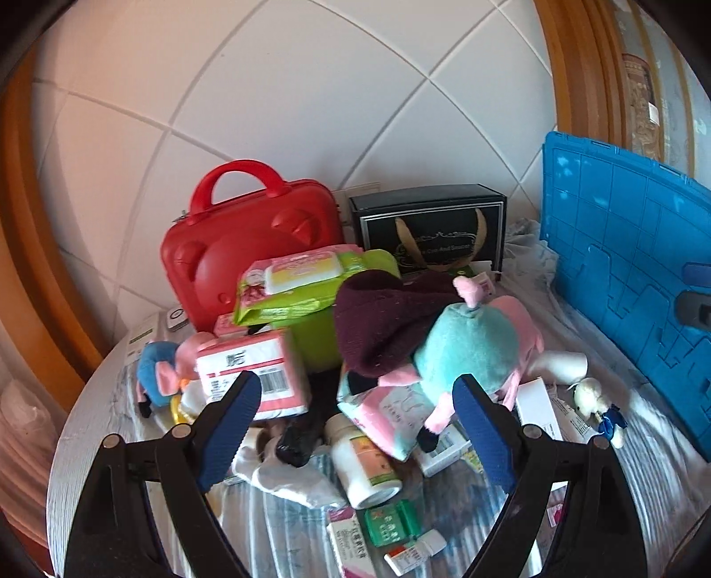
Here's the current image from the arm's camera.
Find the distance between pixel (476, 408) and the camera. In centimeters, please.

Close to 9 cm.

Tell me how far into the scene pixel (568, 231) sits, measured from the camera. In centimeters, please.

The camera is 32 cm from pixel (568, 231).

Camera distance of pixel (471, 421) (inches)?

It's 4 in away.

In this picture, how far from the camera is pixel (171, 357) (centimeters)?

33 cm, roughly.

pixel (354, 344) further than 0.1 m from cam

yes

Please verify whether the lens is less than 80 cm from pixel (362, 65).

yes

